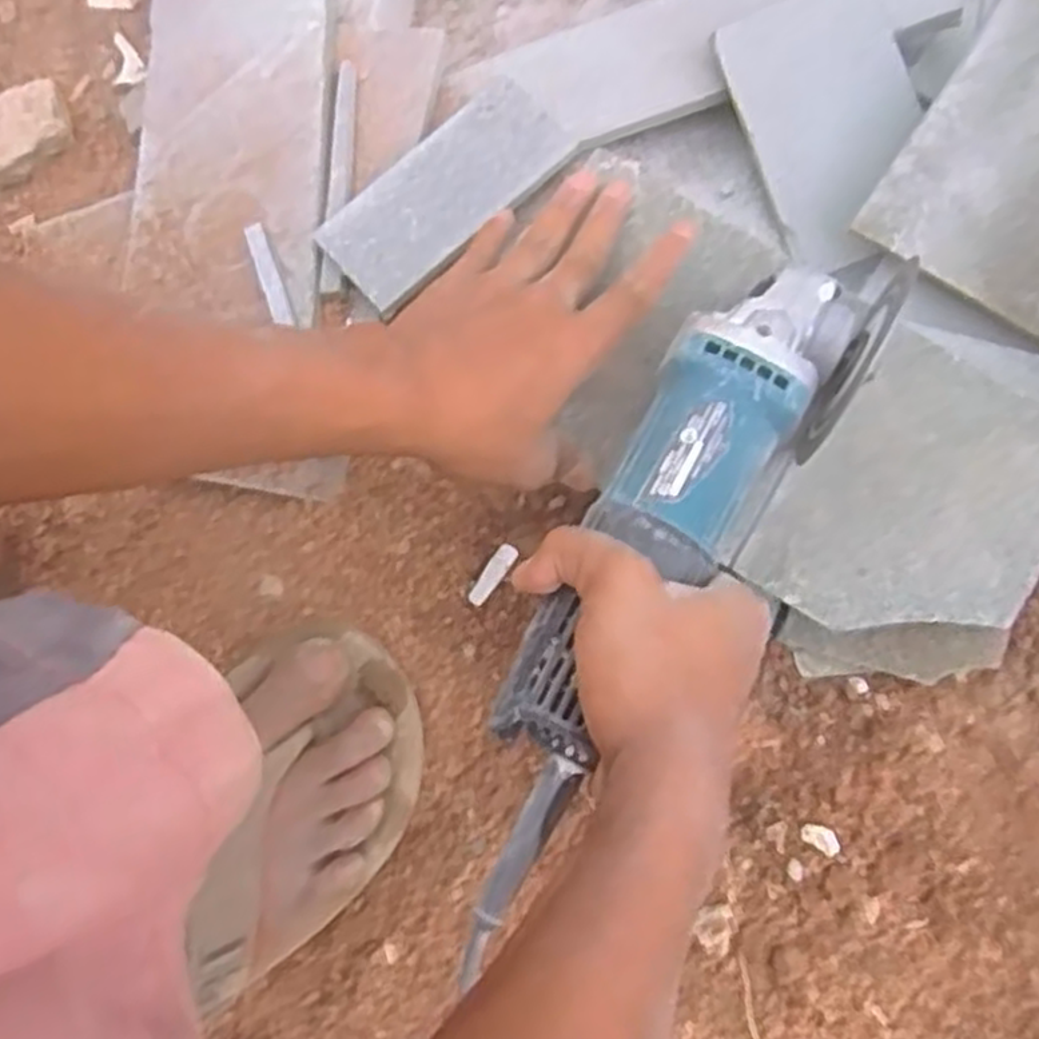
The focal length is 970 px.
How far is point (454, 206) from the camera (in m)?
0.555
